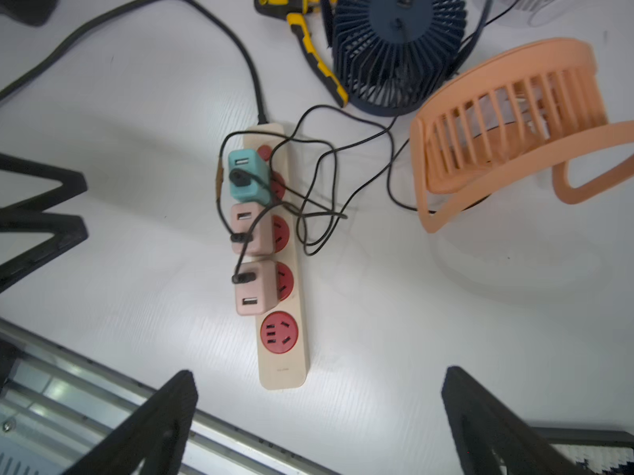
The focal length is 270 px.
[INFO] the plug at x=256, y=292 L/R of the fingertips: left
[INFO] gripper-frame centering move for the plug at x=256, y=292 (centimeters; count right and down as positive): -5.1, 4.9
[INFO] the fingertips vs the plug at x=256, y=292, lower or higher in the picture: lower
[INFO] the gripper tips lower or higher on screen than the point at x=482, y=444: higher
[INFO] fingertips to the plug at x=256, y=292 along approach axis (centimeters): 11.0
